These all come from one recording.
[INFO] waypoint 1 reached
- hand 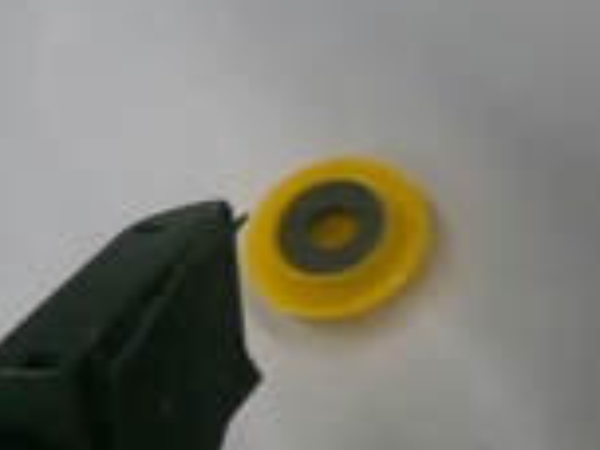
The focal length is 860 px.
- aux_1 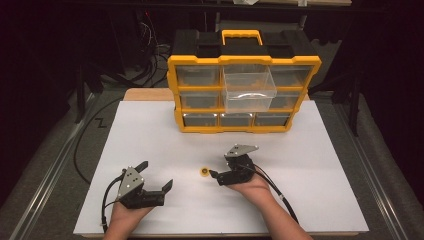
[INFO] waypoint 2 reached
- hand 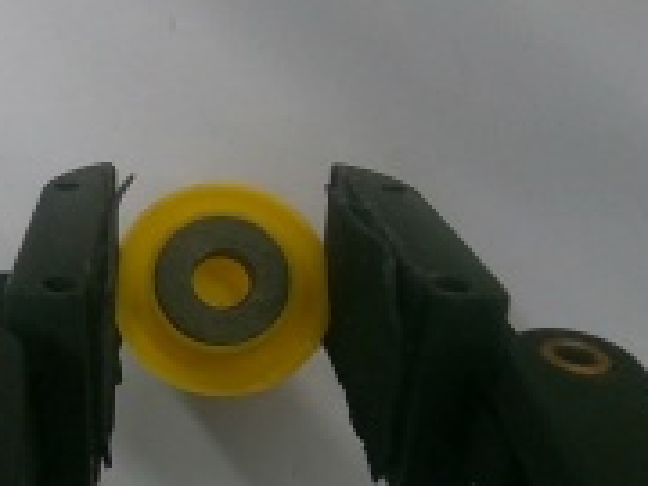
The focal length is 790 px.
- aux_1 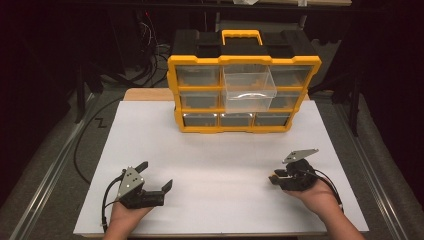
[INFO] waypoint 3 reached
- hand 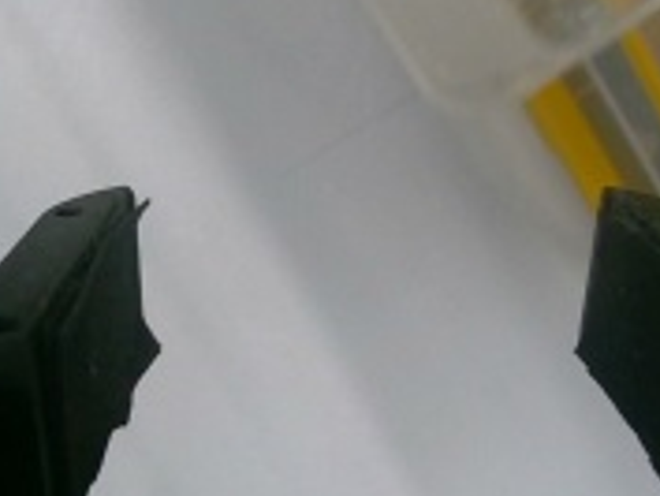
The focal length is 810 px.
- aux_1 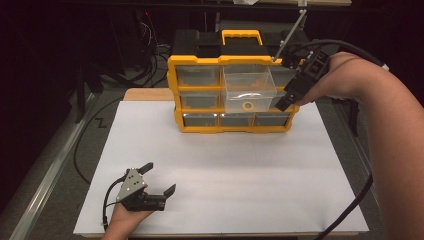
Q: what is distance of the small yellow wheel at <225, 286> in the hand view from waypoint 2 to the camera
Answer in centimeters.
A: 9.0 centimetres
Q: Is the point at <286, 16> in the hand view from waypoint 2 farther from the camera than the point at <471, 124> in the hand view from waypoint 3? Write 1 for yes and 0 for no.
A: 0
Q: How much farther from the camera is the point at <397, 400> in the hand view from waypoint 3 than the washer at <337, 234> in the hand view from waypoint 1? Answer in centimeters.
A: 27.3 centimetres
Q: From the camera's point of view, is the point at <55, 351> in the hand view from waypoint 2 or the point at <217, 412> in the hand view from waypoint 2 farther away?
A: the point at <217, 412> in the hand view from waypoint 2
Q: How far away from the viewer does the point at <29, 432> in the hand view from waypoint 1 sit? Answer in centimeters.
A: 7.0 centimetres
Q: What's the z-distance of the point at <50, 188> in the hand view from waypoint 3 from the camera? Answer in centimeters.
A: 38.4 centimetres
